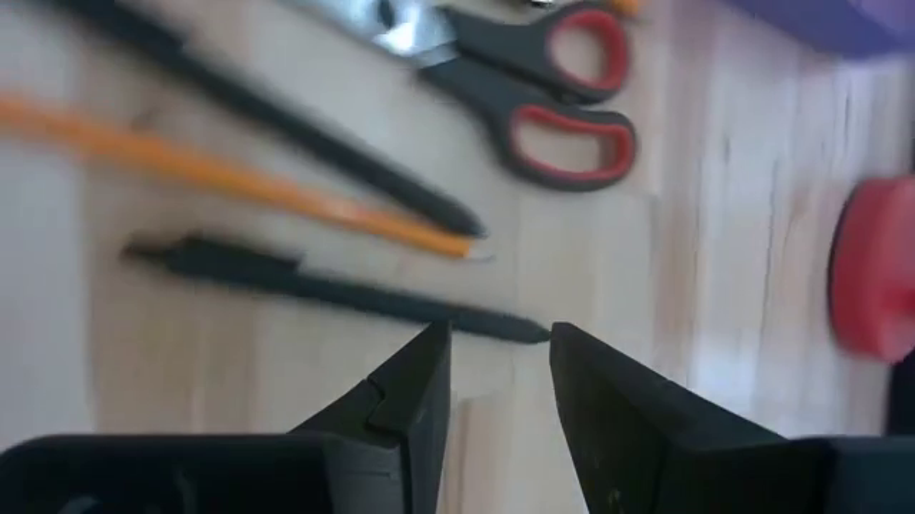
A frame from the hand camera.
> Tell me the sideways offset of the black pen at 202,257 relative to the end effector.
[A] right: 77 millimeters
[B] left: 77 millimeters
B
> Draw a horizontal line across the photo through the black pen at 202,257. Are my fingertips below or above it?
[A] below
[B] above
A
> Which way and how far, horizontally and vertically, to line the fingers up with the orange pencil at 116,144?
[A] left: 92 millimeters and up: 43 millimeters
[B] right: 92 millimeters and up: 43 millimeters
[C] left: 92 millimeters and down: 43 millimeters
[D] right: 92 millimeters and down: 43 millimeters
A
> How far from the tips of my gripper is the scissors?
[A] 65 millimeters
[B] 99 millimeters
B
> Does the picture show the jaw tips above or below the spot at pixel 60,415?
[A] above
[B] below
A
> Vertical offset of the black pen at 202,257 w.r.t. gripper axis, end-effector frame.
Up: 15 millimeters
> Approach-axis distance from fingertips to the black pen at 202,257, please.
15 millimeters
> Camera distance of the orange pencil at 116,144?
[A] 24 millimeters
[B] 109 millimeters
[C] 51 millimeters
B
